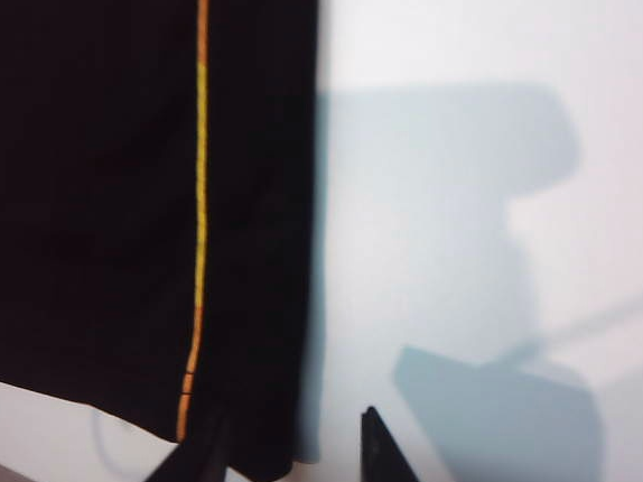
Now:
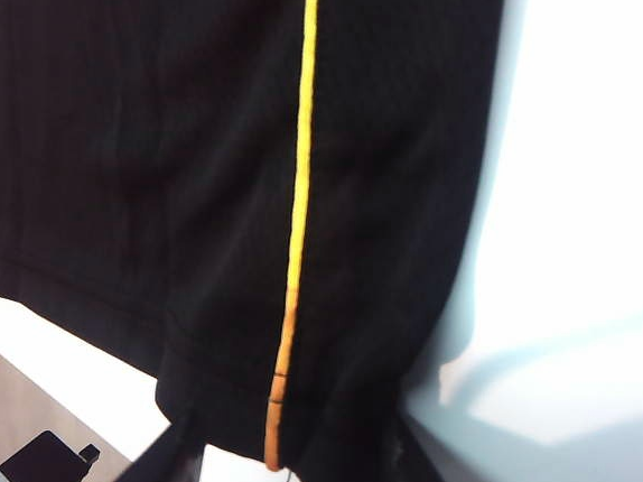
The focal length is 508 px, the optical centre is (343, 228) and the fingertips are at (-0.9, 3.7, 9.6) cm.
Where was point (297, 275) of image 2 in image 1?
[201, 296]
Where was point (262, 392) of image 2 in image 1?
[171, 389]
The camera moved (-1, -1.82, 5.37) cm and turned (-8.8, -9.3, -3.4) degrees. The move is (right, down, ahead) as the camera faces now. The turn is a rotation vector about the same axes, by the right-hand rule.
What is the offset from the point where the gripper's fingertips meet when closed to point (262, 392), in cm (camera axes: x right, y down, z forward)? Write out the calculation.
Match in image 1: (171, 389)
Lens distortion: small
Without the rotation = (171, 389) rotated by (8.8, 9.3, 3.4) degrees = (257, 295)
Parallax in y = 295 − 392 = -97 px
Pixels from centre = 295 − 228 = 67 px
Depth = (focal length × move down − pixels from centre × move ahead) / parallax = (508 × (-1.82) − 67 × 5.37) / (-97) = (-924.56 − 359.79) / (-97) = -1284.35 / (-97) = 13.2 cm
Right of the camera = (x − centre x) × depth / focal length = (262 − 343) × 13.2 / 508 = -2.1 cm
Down from the camera = (y − centre y) × depth / focal length = (392 − 228) × 13.2 / 508 = 4.3 cm
Offset = (right, down, depth) − fingertips = (-2.1, 4.3, 13.2) − (-0.9, 3.7, 9.6) = (-1.2, 0.6, 3.6) cm
Between the fingers? no
